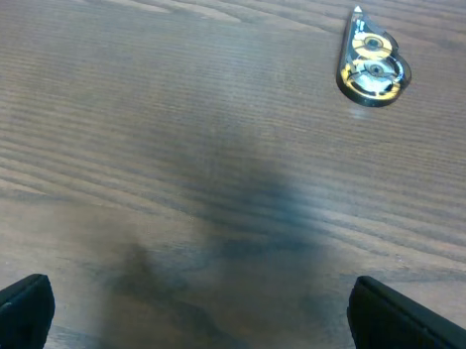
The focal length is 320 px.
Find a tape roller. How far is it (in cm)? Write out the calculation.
Pixel: (373, 75)
Edges: (343, 42), (400, 94)
Span in pixels = sqrt((400 - 343)^2 + (94 - 42)^2) = 77 px
True span ≈ 5.8 cm
Distance from the camera = focal length * true span / span in pixels = 320 * 5.8 / 77 = 24.1 cm
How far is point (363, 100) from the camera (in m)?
0.224
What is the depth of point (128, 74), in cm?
24.0
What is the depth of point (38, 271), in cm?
17.4
